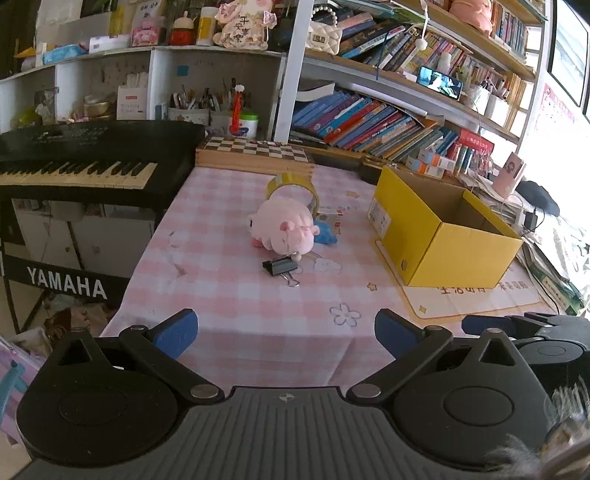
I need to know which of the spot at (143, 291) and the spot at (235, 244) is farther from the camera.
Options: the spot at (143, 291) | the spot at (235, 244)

the spot at (235, 244)

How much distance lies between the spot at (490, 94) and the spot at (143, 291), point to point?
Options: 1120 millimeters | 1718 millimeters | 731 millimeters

1120 millimeters

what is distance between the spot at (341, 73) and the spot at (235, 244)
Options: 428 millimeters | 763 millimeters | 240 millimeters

763 millimeters

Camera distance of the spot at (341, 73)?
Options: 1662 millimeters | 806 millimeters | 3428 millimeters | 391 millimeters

806 millimeters

